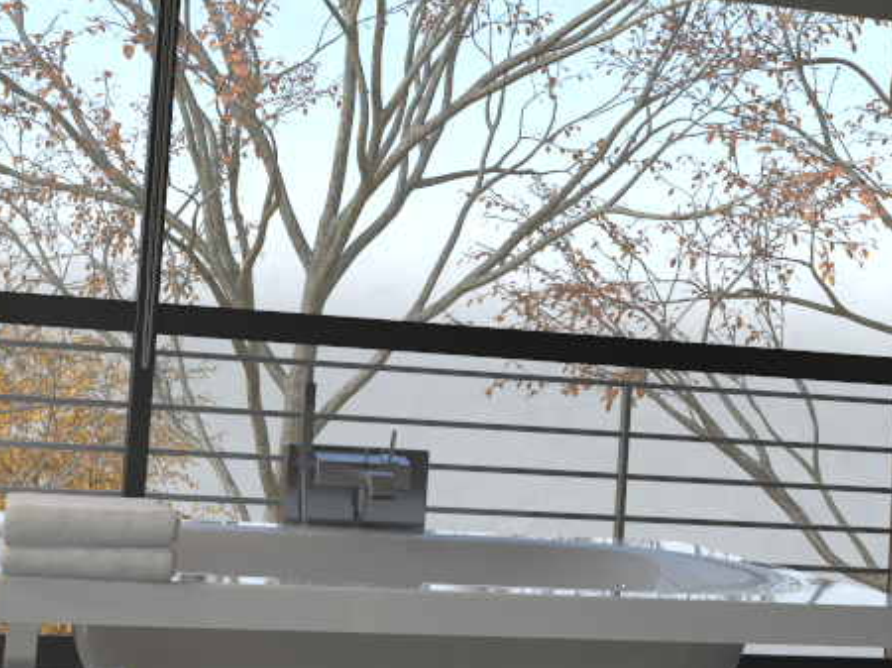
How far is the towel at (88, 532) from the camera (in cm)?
333.2
